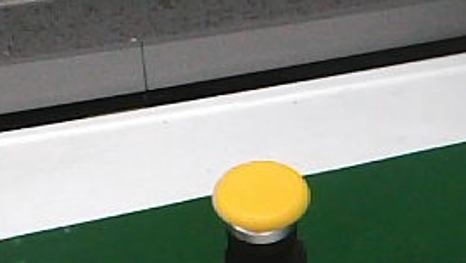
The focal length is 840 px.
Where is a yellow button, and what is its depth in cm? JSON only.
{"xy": [259, 198], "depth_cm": 30.9}
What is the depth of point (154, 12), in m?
0.56
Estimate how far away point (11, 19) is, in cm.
54.1
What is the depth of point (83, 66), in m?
0.59
